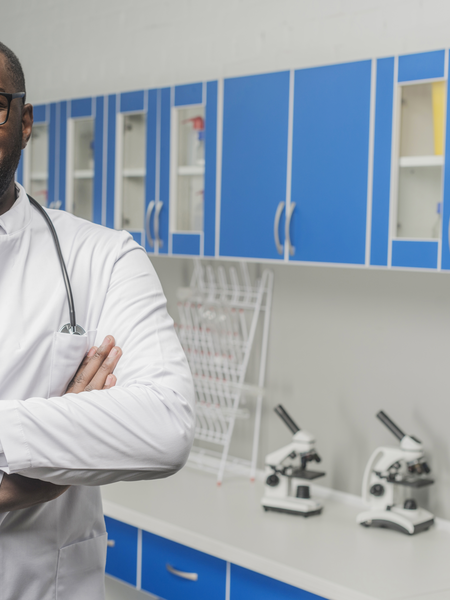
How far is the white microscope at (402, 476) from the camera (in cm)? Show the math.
Edges: (383, 412), (361, 525)
Real span ≈ 31.1 cm
Span in the image = sqrt((383 - 361)^2 + (525 - 412)^2) = 115 px
Focal length ≈ 1250 px
Depth = focal length * real span / span in the image = 1250 * 31.1 / 115 = 338.0 cm
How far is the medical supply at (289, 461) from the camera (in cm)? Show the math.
Edges: (281, 404), (273, 510)
Real span ≈ 29.8 cm
Span in the image = sqrt((281 - 273)^2 + (510 - 404)^2) = 106 px
Depth = focal length * real span / span in the image = 1250 * 29.8 / 106 = 351.4 cm
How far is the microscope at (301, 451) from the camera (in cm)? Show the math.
Edges: (280, 404), (269, 510)
Real span ≈ 30.0 cm
Span in the image = sqrt((280 - 269)^2 + (510 - 404)^2) = 107 px
Depth = focal length * real span / span in the image = 1250 * 30.0 / 107 = 350.5 cm
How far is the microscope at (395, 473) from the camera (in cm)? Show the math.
Edges: (381, 410), (360, 524)
Real span ≈ 31.3 cm
Span in the image = sqrt((381 - 360)^2 + (524 - 410)^2) = 116 px
Depth = focal length * real span / span in the image = 1250 * 31.3 / 116 = 337.3 cm
